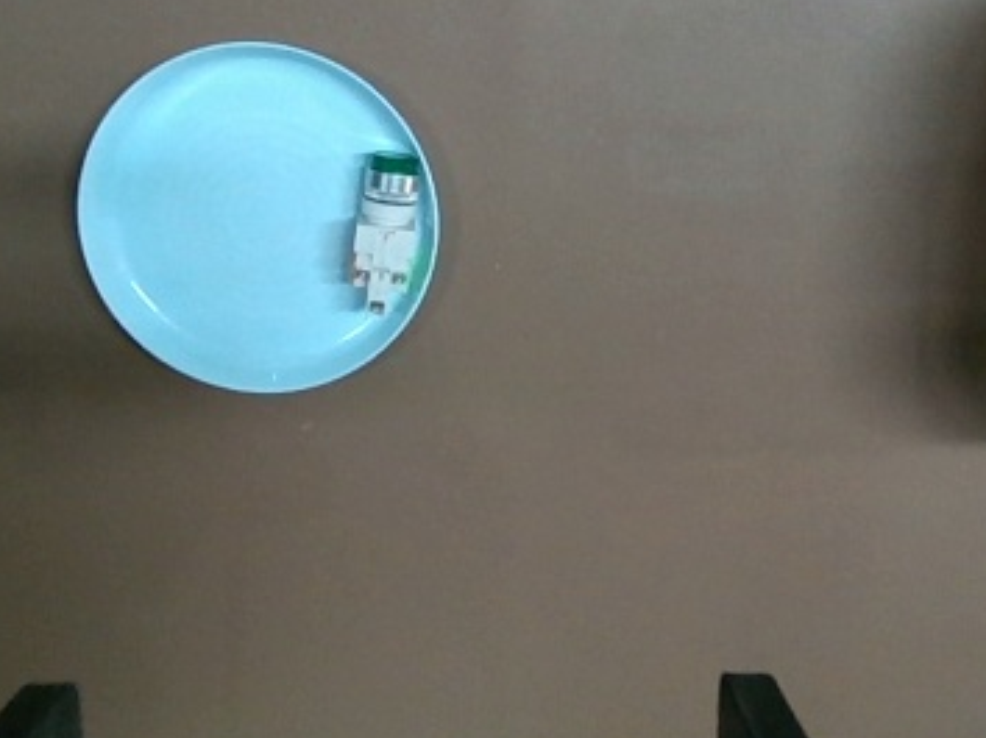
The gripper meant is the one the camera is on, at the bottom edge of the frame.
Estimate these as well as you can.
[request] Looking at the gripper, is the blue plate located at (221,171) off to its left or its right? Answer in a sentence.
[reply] The side of the gripper that the blue plate located at (221,171) is on is the left.
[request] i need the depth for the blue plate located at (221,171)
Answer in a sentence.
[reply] The z-distance from the camera to the blue plate located at (221,171) is 56.1 centimeters.
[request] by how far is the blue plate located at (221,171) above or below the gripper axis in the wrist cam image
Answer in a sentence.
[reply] According to the wrist camera, the blue plate located at (221,171) sits relative to the claw's center line at 9.1 centimeters up.
